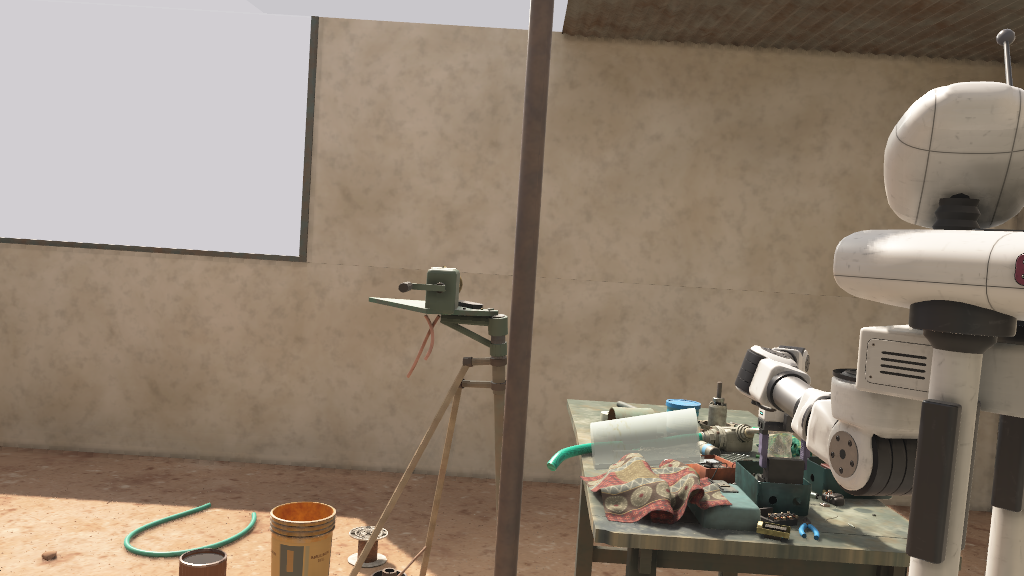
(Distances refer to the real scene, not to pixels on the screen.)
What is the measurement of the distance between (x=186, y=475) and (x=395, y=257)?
1591mm

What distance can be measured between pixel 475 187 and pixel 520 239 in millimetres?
2868

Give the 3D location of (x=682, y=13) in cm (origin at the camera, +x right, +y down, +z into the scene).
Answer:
(82.7, -133.1, 394.2)

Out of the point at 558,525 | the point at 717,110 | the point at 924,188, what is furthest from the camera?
the point at 717,110

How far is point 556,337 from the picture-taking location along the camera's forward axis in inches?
178.46

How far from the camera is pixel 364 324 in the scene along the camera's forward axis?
454.1cm

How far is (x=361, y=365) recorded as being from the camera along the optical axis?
4.55 meters

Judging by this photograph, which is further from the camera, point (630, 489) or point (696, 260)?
point (696, 260)

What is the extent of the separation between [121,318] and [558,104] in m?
2.71

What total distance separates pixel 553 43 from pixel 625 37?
0.39 metres

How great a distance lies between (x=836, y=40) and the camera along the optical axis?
13.803 ft

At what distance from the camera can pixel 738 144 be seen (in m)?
4.47

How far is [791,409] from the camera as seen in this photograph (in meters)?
1.27

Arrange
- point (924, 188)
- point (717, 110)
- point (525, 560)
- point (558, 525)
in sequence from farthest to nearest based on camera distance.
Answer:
point (717, 110) > point (558, 525) > point (525, 560) > point (924, 188)

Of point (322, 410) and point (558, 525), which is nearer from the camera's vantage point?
point (558, 525)

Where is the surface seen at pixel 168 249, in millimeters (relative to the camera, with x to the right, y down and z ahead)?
(-1911, -214, 4522)

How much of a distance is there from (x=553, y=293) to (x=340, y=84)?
1646 millimetres

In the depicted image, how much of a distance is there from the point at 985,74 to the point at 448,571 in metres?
3.84

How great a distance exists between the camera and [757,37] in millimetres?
4267

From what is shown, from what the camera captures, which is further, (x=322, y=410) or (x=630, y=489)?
(x=322, y=410)

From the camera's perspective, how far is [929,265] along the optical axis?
84.5 cm

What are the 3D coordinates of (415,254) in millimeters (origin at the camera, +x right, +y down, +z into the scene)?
(-536, -186, 4519)

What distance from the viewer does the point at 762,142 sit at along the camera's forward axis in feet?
14.66
